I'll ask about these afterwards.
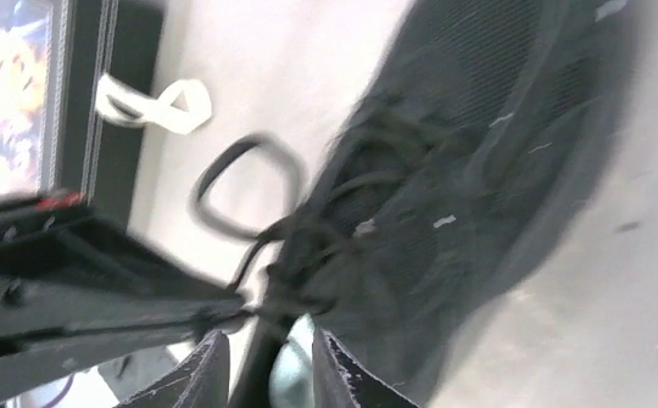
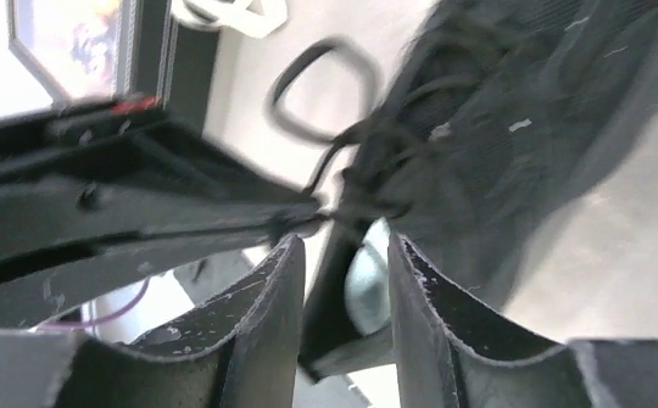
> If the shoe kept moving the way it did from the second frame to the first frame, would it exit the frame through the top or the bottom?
The bottom
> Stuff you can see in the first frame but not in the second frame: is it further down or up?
Up
